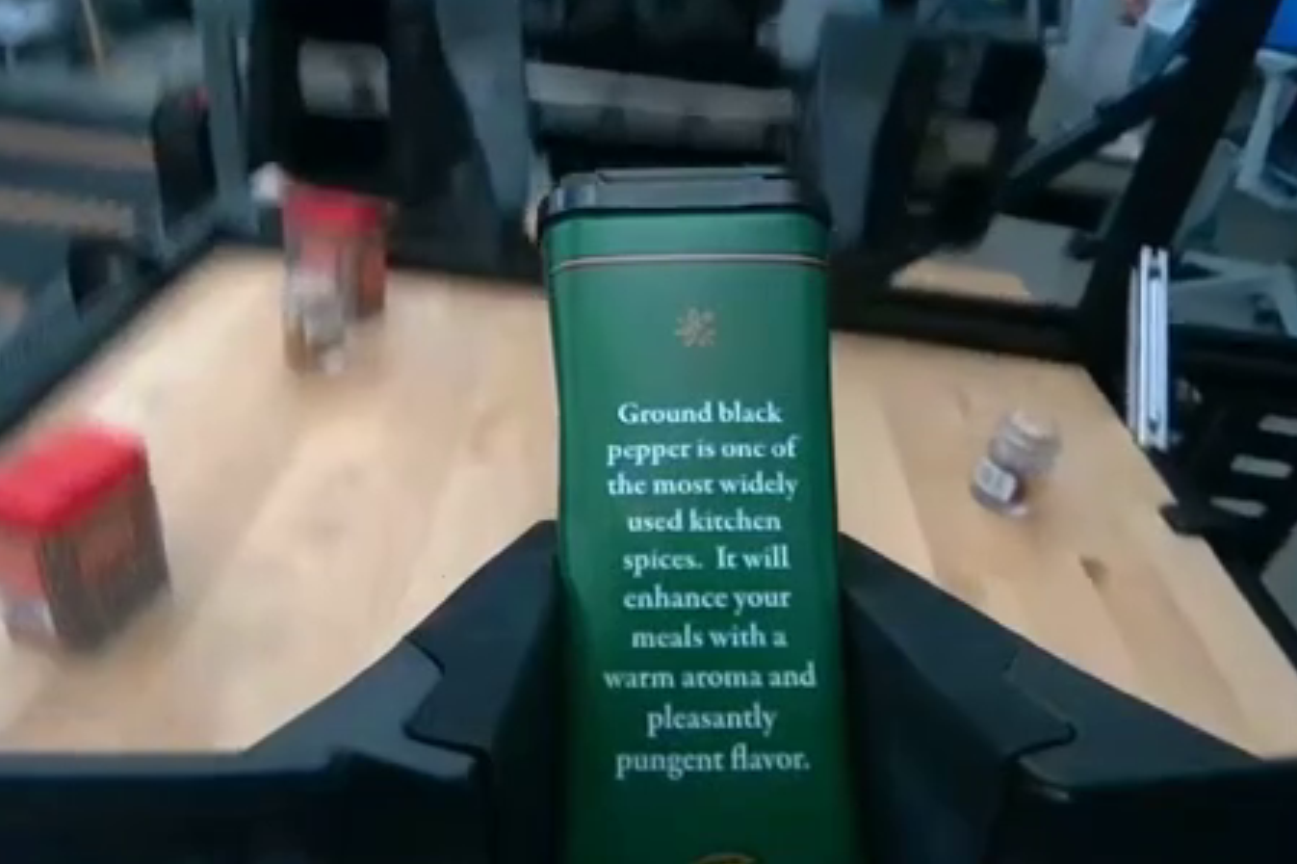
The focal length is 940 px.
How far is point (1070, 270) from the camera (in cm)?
87.3
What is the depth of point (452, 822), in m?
0.051
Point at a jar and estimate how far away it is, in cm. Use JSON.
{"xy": [1024, 446], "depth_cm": 56.0}
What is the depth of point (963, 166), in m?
0.234
